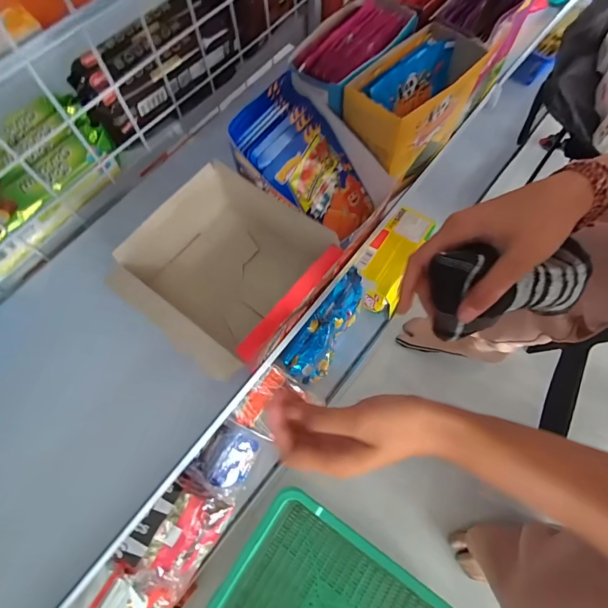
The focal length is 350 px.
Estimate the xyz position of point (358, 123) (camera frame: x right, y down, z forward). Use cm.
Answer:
(5.4, -17.7, 34.3)

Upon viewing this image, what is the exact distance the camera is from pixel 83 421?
52.7cm

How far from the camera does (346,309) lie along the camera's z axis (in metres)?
0.582

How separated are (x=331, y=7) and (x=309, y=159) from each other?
37.9 cm

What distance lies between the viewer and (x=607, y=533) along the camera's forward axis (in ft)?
0.759

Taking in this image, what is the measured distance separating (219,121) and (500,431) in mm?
522

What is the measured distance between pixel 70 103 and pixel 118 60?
0.272 ft

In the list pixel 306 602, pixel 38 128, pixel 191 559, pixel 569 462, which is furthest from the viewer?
pixel 306 602

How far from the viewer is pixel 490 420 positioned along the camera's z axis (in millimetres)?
266

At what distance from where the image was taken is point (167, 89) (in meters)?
0.431

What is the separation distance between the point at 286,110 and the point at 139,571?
22.31 inches

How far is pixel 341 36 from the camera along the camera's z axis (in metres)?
0.357

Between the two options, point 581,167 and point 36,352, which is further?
point 36,352

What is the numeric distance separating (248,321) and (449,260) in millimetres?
211

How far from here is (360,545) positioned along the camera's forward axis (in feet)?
2.025

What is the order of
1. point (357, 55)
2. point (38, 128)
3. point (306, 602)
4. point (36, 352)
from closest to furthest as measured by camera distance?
1. point (357, 55)
2. point (38, 128)
3. point (36, 352)
4. point (306, 602)

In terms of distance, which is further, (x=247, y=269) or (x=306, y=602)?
(x=306, y=602)

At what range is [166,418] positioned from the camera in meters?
0.577

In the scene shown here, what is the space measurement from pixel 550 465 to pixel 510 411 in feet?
2.637

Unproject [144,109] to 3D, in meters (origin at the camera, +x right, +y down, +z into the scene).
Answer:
(-0.197, -0.240, 0.433)

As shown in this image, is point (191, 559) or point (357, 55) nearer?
point (357, 55)

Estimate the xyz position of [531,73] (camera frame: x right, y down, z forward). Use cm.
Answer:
(61.5, -62.2, 94.5)

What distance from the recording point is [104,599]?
0.410 meters
